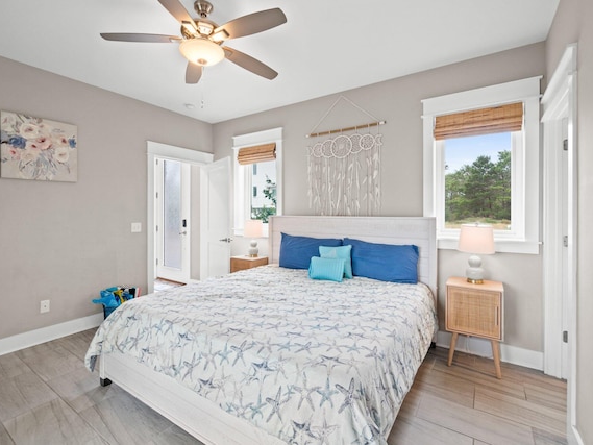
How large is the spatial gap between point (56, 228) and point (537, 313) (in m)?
4.61

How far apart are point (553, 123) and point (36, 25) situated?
4.13 m

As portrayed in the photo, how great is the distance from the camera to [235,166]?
4.55 meters

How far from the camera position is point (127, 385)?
2.00m

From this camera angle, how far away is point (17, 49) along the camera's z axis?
2.56m

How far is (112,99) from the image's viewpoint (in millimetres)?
3495

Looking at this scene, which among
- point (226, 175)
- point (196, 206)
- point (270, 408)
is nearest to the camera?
point (270, 408)

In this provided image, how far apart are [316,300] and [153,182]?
2883mm

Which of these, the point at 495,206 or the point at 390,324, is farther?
the point at 495,206

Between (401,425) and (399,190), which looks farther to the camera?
(399,190)

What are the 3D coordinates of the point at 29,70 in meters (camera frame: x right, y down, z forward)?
(-2.59, -1.48, 2.84)

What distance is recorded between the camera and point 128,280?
3706 millimetres

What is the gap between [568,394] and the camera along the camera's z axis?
1.79m

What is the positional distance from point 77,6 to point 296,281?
2.68m

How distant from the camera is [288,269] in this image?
3.42 m

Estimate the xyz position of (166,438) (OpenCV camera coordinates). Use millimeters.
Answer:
(-755, 1246, 1719)

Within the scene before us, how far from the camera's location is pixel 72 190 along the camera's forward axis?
3172mm

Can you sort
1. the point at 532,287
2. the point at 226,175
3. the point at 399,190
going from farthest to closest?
the point at 226,175, the point at 399,190, the point at 532,287

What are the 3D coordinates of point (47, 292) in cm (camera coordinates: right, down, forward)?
(-255, 71, 300)

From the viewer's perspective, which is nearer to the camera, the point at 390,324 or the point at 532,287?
the point at 390,324

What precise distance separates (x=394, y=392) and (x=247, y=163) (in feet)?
11.6

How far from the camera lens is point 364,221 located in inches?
130

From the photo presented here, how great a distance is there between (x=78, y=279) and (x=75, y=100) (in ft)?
6.38
